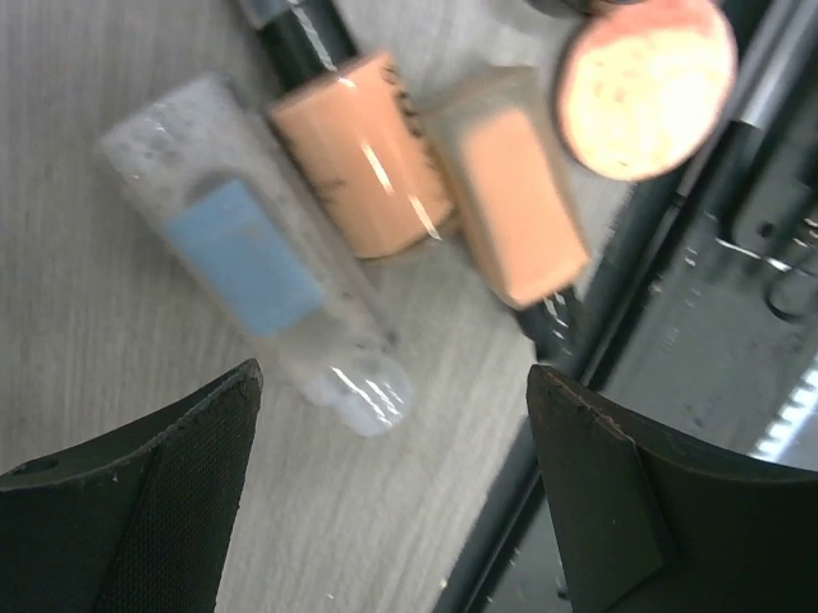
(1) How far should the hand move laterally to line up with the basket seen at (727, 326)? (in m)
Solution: Not in the image
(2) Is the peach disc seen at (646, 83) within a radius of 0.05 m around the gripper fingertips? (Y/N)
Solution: N
